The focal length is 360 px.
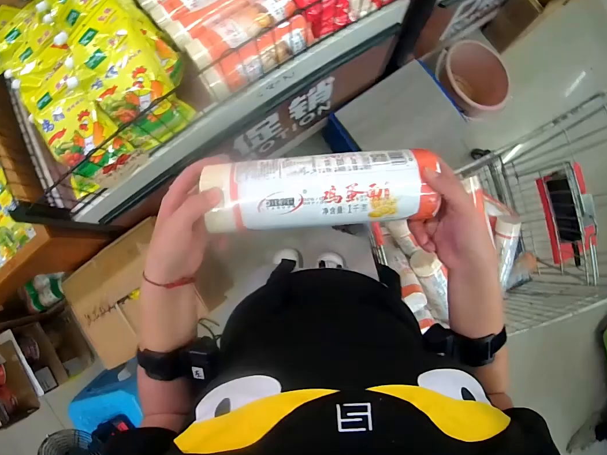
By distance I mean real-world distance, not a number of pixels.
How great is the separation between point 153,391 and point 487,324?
1.251ft

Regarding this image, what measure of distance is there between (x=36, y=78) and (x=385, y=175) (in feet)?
2.439

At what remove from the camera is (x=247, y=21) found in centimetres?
62.5

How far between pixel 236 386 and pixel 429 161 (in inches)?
10.59

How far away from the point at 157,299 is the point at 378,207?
0.240 meters

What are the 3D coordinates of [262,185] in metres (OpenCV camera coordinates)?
(-0.038, -0.039, 0.328)

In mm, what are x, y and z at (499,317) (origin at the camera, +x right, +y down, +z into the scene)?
(229, 104, 356)

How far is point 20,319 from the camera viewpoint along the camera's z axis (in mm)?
1053

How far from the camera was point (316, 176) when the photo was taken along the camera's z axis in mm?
328

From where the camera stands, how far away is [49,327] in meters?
1.309

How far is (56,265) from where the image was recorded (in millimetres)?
819

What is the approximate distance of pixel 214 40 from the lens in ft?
2.025

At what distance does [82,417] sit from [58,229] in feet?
2.166

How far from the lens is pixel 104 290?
903 mm

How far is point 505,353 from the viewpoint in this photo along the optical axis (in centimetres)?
36.2

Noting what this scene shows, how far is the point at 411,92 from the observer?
114.9 centimetres

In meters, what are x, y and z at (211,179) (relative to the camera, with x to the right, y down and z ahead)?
(-0.088, -0.047, 0.333)
